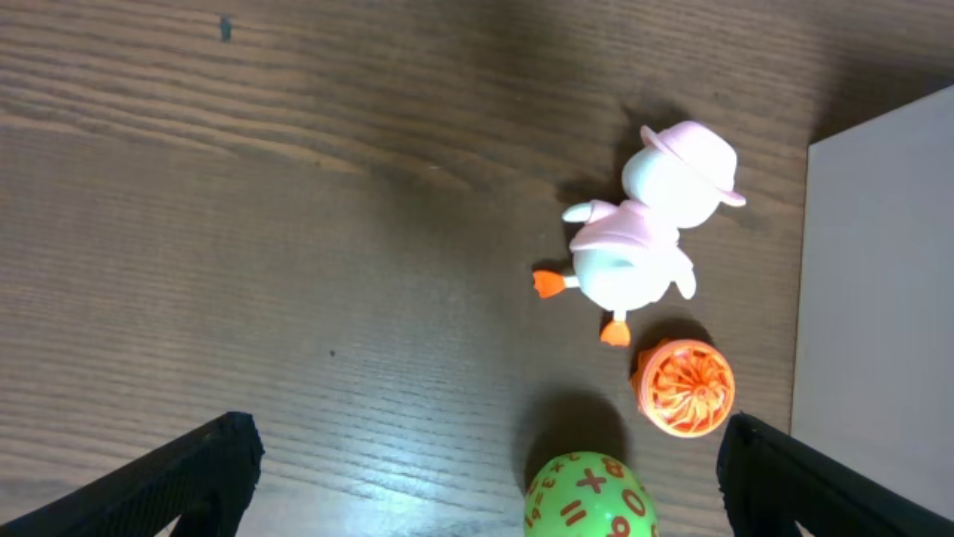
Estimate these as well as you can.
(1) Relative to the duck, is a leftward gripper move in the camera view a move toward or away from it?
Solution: away from
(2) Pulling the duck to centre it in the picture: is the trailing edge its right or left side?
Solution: right
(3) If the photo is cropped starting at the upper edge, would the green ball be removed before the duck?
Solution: no
